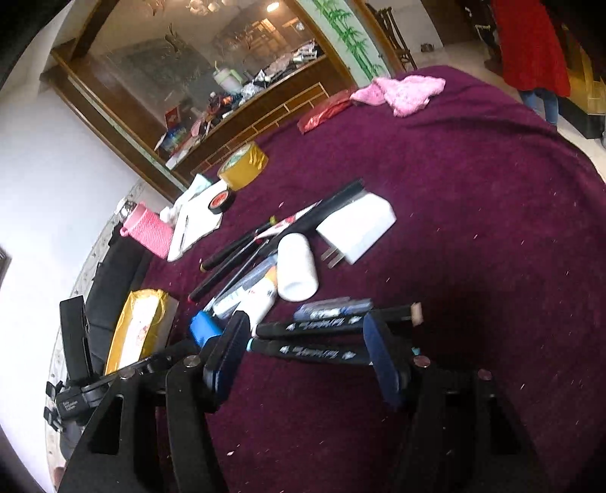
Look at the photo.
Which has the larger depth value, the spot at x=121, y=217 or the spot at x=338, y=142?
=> the spot at x=121, y=217
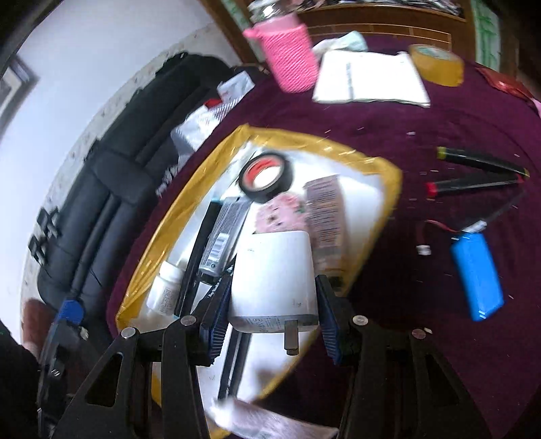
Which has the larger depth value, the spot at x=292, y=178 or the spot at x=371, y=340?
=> the spot at x=292, y=178
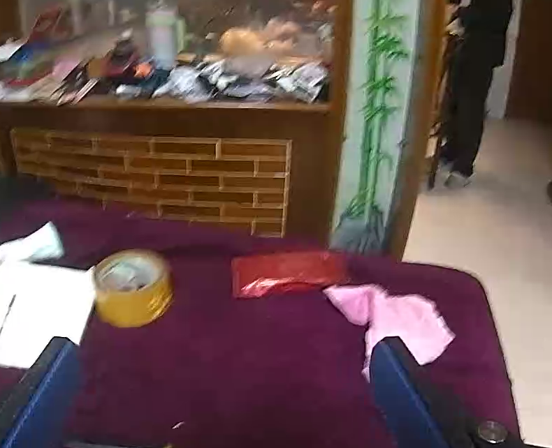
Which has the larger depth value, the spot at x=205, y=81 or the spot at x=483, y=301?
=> the spot at x=205, y=81
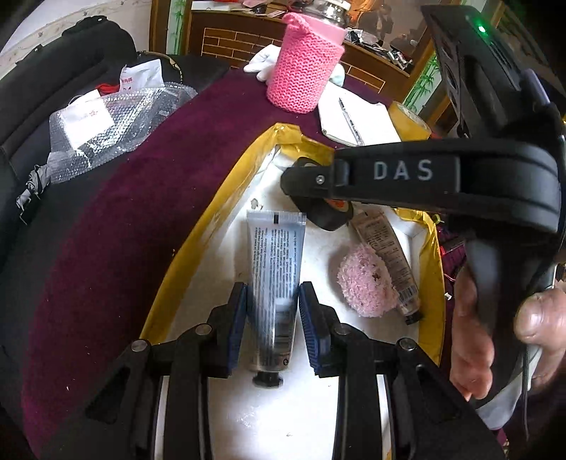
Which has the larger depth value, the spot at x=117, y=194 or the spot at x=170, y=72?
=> the spot at x=170, y=72
